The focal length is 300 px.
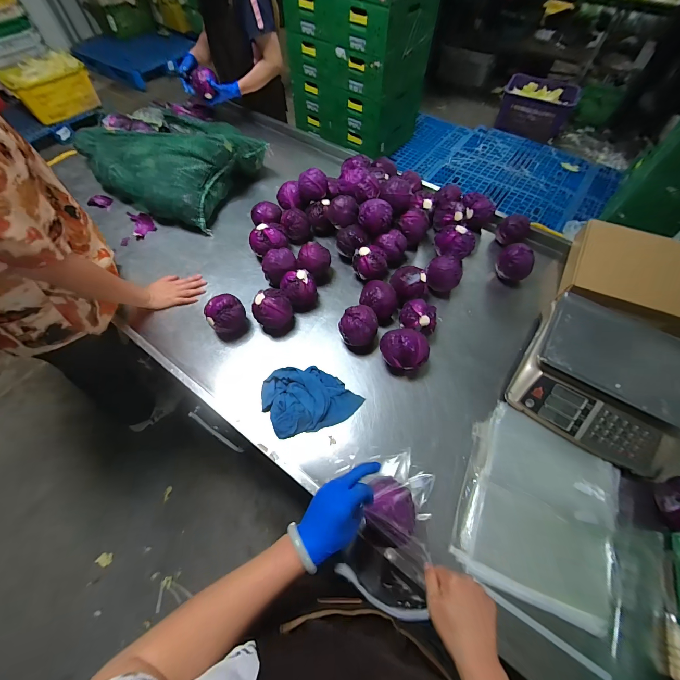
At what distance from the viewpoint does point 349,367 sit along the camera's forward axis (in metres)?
0.79

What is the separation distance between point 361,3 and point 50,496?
2.52 metres

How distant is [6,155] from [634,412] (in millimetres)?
1173

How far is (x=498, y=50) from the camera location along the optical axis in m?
1.70

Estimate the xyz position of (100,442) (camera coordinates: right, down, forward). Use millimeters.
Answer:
(-1060, 455, 1333)

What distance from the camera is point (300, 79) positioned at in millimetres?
1701

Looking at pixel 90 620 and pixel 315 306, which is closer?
pixel 315 306

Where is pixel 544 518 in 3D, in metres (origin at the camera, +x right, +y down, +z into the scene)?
(0.392, 0.342, 0.578)

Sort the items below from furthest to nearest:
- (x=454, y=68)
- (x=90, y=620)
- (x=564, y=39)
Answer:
(x=454, y=68) > (x=564, y=39) > (x=90, y=620)

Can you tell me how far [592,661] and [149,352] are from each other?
107.1cm

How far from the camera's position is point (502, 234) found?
33.11 inches

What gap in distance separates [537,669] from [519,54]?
248.8 cm

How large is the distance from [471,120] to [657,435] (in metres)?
2.04

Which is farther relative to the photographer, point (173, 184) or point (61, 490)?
point (61, 490)

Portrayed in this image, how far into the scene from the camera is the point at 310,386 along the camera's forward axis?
720 mm

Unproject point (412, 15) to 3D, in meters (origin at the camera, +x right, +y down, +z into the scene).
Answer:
(0.311, -1.400, 1.300)

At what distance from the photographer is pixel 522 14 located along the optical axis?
5.063ft

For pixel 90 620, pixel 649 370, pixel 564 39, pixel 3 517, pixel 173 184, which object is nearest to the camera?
pixel 649 370

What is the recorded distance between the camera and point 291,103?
1.83 m

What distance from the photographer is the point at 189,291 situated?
87.0 cm

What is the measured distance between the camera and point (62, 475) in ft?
4.39

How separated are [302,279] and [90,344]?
2.894ft

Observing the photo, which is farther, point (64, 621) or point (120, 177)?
point (64, 621)
